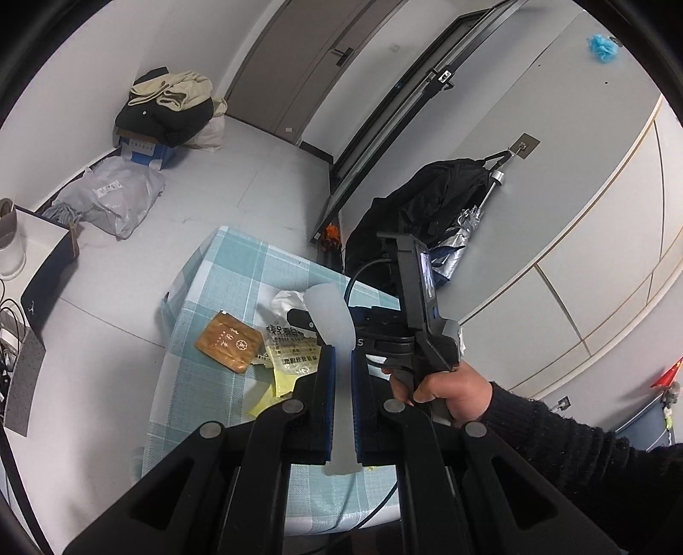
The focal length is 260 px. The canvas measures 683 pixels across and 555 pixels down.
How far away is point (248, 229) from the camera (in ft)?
3.489

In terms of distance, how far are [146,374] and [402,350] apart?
24.90 inches

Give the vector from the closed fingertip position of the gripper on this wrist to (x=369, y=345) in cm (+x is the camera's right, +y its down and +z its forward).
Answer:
(2.4, 0.9, 7.8)

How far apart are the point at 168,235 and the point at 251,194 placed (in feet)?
1.872

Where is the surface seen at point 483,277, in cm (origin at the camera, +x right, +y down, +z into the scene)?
(31.5, -3.0, 51.9)

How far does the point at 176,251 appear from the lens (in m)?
0.776

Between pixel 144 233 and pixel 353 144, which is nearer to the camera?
pixel 144 233

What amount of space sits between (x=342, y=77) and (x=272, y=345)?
242.3 cm

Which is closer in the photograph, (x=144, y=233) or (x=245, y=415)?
(x=245, y=415)

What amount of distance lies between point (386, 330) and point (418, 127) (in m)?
1.156

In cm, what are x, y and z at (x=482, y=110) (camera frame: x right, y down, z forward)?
(49.4, -62.7, 65.4)

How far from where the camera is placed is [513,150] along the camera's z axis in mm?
507

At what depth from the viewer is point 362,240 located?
0.721 meters

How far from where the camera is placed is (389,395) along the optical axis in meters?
0.088

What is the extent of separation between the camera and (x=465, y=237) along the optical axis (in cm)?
55.3

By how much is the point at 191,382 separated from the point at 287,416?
197mm

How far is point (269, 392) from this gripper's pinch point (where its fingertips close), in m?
0.131

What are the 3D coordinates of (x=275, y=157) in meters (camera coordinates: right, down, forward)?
(-0.479, -0.987, 1.727)

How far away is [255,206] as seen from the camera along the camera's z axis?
3.954 ft

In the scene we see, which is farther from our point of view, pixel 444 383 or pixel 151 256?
pixel 151 256

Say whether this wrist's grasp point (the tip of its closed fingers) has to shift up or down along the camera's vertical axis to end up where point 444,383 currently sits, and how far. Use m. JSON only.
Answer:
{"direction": "down", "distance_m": 0.039}

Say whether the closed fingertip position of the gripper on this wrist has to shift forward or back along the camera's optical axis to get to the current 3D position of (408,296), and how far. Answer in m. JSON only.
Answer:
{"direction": "forward", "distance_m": 0.077}

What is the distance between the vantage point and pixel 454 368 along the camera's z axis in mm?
198

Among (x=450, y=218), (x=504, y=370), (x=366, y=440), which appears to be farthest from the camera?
(x=504, y=370)

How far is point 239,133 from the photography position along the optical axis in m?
1.689

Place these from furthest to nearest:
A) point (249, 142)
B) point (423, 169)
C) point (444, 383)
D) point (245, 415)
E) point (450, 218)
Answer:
1. point (249, 142)
2. point (423, 169)
3. point (450, 218)
4. point (245, 415)
5. point (444, 383)

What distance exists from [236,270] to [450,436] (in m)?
0.329
